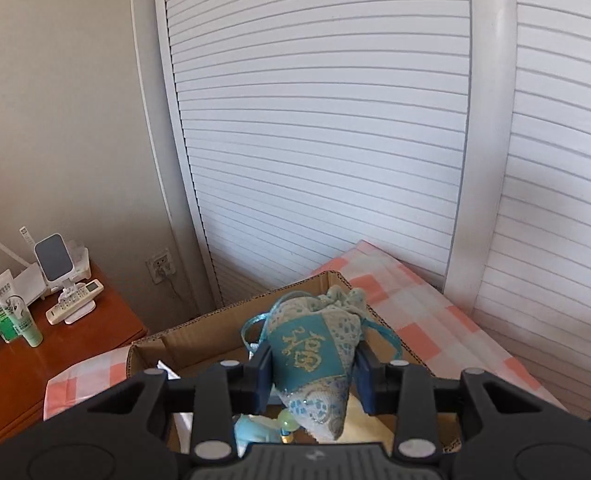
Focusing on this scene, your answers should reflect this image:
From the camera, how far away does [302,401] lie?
115 millimetres

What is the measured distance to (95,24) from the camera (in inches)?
24.92

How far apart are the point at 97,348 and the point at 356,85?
589 mm

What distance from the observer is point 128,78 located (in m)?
0.760

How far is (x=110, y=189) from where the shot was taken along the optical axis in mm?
828

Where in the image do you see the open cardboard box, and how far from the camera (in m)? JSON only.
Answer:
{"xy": [207, 330], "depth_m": 0.369}

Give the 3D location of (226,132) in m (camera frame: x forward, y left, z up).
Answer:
(0.735, 0.154, 0.239)

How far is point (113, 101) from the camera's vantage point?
2.470ft

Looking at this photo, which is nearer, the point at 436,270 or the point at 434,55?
the point at 434,55

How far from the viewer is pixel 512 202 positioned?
34.7cm

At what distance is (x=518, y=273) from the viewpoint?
37.4 cm

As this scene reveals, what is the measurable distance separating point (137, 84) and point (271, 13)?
466mm

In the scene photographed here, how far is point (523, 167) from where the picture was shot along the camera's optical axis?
321 mm

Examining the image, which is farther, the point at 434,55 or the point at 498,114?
the point at 434,55

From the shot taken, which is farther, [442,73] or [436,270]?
[436,270]

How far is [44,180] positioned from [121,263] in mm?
338

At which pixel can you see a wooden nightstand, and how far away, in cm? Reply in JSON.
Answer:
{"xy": [38, 372], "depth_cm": 45.4}

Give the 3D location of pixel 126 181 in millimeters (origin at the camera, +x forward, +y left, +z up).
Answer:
(856, 458, 165)

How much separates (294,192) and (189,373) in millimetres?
405

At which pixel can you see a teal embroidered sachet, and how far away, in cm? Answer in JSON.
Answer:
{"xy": [311, 353], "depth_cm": 12.4}
